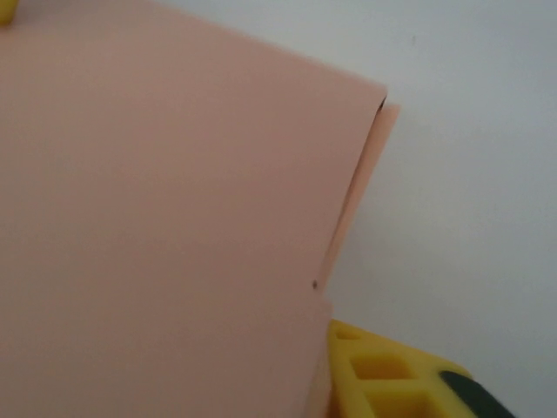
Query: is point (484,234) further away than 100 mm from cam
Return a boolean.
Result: True
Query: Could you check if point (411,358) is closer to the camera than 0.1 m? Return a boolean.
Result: True
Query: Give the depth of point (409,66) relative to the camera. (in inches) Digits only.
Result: 7.5
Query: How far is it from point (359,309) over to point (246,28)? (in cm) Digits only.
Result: 16.3
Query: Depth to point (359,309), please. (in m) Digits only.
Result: 0.137
